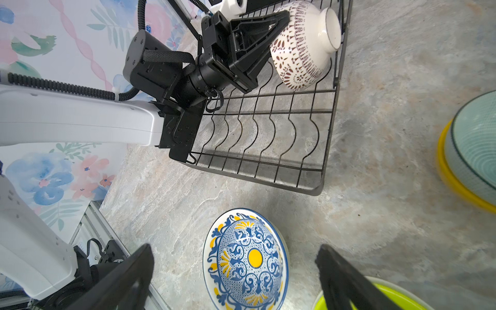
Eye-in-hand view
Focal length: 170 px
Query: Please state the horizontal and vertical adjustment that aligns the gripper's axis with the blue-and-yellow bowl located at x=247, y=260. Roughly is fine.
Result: Right by 14 millimeters, then down by 162 millimeters.
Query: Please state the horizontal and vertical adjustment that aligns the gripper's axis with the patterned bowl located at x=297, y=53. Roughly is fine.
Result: Right by 75 millimeters, then up by 97 millimeters.
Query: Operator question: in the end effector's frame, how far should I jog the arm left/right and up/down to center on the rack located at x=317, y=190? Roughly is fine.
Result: Right by 124 millimeters, then down by 81 millimeters.
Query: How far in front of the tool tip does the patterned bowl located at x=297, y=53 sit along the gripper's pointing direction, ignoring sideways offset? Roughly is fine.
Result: Approximately 188 millimeters.
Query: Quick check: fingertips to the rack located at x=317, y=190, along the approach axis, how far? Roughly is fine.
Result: Approximately 160 millimeters.
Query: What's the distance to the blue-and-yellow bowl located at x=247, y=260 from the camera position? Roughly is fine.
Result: Approximately 262 millimeters.
